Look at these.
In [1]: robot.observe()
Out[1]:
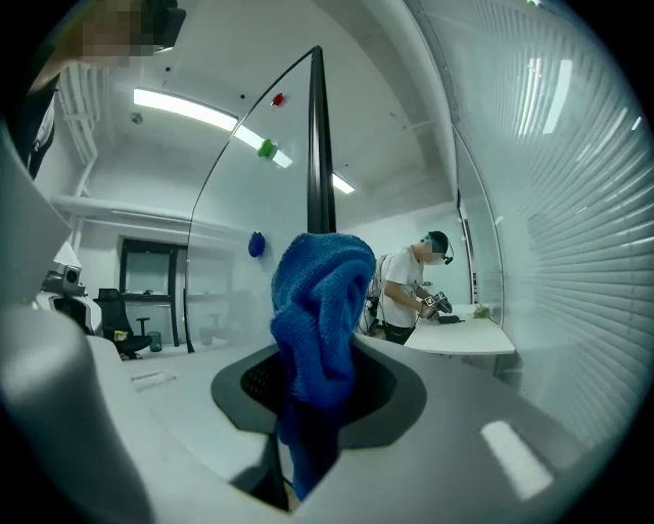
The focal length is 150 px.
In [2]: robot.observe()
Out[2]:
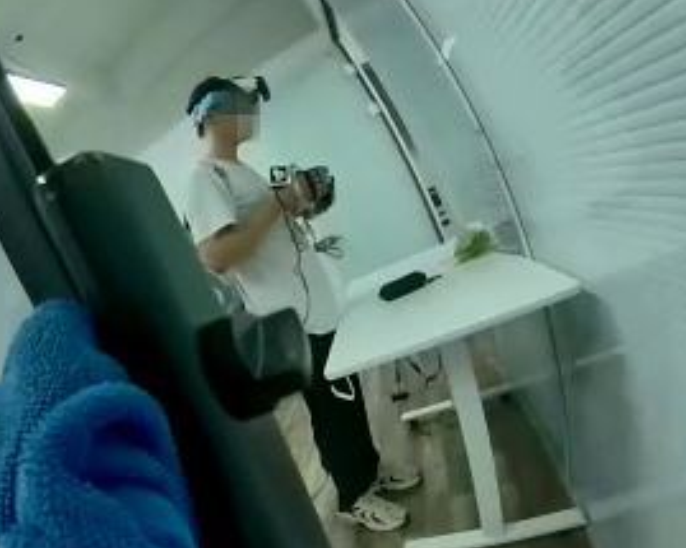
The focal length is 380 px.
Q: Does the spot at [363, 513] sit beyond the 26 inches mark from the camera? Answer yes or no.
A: Yes
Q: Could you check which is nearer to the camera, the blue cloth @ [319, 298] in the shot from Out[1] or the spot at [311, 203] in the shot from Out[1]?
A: The blue cloth @ [319, 298] in the shot from Out[1]
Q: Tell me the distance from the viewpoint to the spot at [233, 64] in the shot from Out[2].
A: Approximately 106.4 inches
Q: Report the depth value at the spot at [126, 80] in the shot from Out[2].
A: Approximately 106.0 inches
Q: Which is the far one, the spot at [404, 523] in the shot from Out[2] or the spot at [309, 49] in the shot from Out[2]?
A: The spot at [309, 49] in the shot from Out[2]
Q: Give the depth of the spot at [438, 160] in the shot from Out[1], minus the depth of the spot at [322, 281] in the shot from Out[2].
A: 40.4 inches
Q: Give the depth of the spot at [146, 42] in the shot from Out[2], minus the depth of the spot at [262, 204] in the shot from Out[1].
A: 97.2 inches
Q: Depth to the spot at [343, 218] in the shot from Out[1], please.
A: Approximately 138.2 inches
